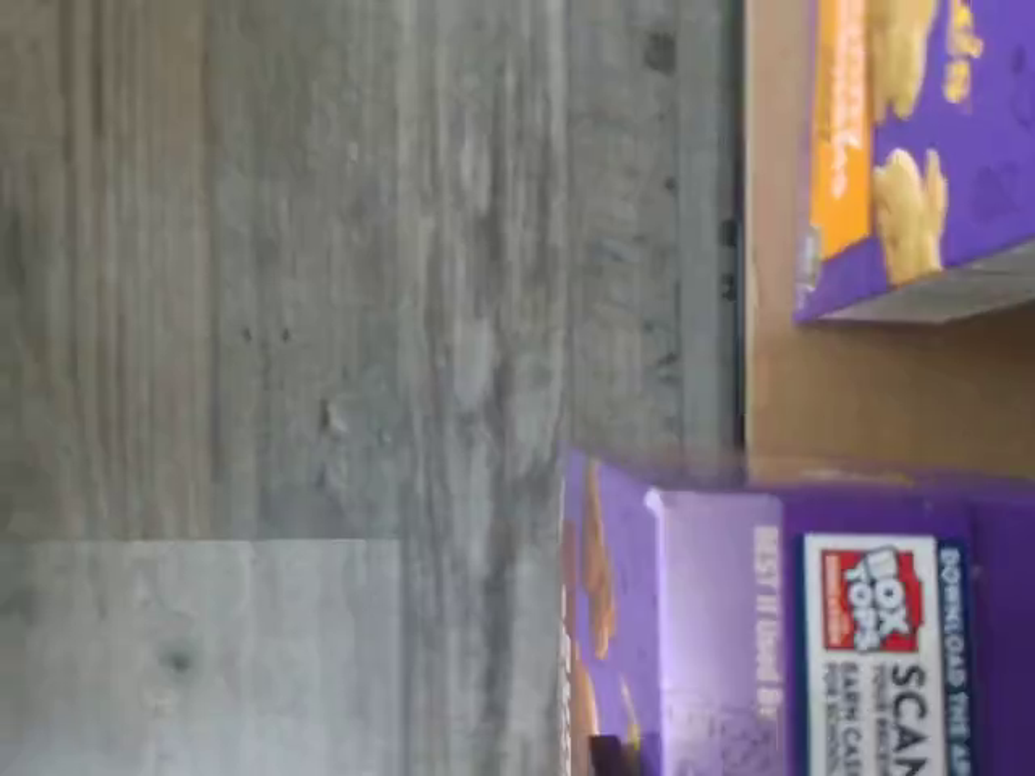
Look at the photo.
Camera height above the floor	42 cm
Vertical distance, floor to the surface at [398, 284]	0 cm
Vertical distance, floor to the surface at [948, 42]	20 cm
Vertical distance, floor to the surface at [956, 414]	7 cm
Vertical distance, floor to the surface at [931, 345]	7 cm
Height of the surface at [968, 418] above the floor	7 cm
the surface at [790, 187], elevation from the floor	7 cm
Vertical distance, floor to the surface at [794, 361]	7 cm
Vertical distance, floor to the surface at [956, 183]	21 cm
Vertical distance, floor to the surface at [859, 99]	14 cm
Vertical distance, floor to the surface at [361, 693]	0 cm
